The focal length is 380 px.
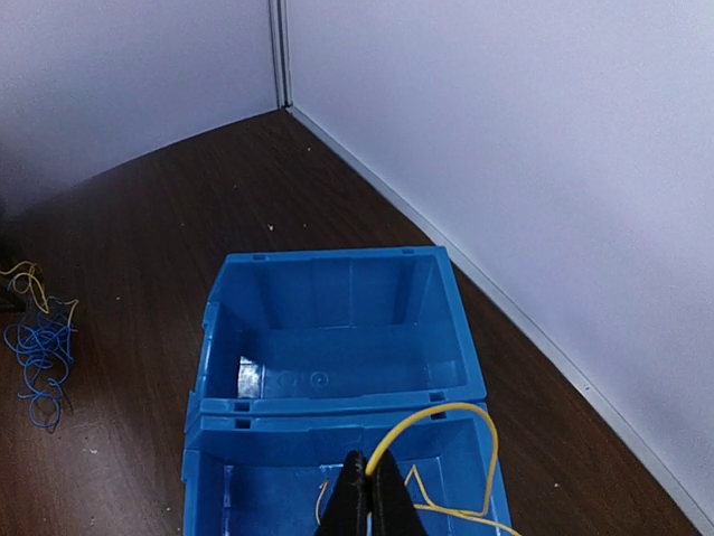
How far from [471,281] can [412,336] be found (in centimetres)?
12.0

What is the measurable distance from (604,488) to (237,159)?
727 millimetres

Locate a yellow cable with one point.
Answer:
(495, 444)

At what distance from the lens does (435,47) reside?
395 millimetres

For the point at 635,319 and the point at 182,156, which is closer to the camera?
the point at 635,319

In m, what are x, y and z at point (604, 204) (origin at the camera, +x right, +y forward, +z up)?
(0.230, 0.297, 0.059)

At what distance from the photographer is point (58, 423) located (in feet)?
1.038

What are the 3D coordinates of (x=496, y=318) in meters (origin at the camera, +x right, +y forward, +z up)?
(0.167, 0.432, -0.061)

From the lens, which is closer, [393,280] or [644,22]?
[644,22]

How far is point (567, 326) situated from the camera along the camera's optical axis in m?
0.393

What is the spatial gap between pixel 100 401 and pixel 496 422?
0.430m

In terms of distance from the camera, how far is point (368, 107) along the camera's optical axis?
57.0 cm

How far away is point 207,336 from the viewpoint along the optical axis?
1.117 ft

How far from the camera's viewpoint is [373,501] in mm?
74

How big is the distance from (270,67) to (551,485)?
900 mm

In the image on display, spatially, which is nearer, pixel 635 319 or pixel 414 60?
pixel 635 319

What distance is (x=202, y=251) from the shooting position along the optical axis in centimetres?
49.6

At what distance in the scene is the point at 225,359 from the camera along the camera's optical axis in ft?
1.171
